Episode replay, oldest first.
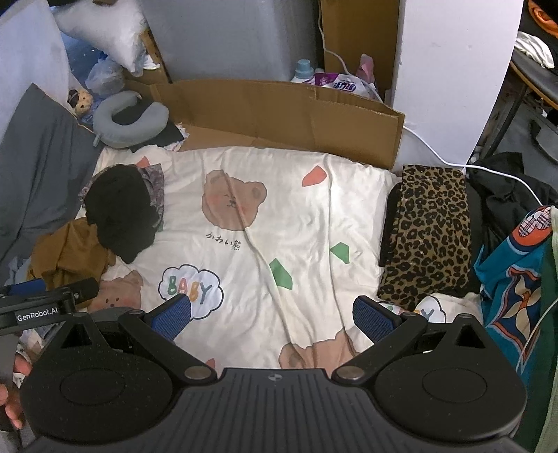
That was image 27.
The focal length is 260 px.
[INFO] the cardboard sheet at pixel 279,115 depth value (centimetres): 70.8
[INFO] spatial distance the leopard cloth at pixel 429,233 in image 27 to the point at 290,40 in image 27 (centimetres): 65.2
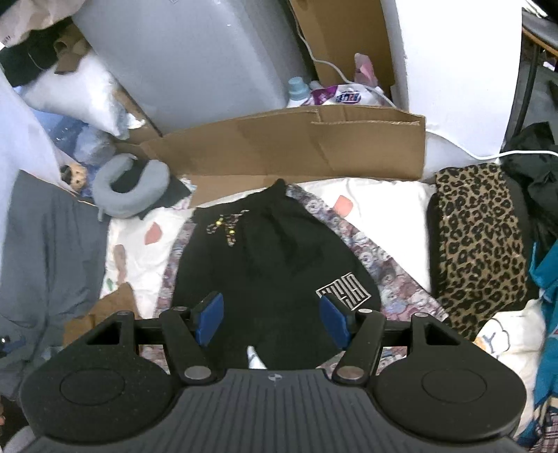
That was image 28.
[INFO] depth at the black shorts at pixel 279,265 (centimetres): 58.8
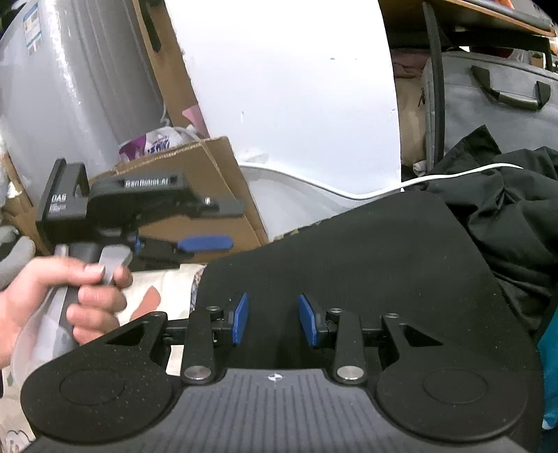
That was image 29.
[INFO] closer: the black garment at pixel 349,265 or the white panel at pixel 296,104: black garment
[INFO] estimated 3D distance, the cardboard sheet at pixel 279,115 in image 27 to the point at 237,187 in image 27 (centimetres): 25.1
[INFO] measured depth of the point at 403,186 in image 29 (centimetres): 30.7
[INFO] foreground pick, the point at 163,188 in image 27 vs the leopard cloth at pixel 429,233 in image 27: leopard cloth at pixel 429,233 in image 27
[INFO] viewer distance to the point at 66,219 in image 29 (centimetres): 14.7
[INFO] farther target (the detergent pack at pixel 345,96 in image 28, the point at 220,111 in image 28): point at 220,111 in image 28
